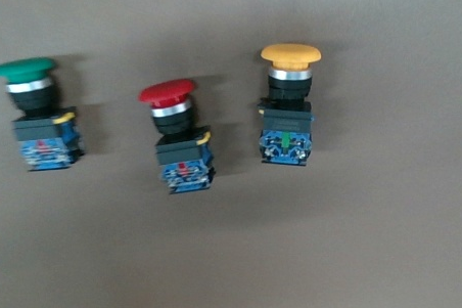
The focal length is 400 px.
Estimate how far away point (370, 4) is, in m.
0.262
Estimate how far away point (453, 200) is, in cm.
31.9
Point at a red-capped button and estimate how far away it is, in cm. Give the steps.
Position in the image: (167, 94)
Endpoints: (141, 101), (194, 87)
Apparent size = √((194 - 141)² + (101 - 87)²) = 55 px
Real size ≈ 3.7 cm
Depth = focal length · real size / apparent size = 400 · 3.7 / 55 = 26.9 cm
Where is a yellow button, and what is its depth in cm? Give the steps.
Position in the image: (287, 56)
Endpoints: (263, 57), (320, 57)
Apparent size = 320 - 263 = 57 px
Real size ≈ 3.7 cm
Depth = focal length · real size / apparent size = 400 · 3.7 / 57 = 26.0 cm
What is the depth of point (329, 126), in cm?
30.1
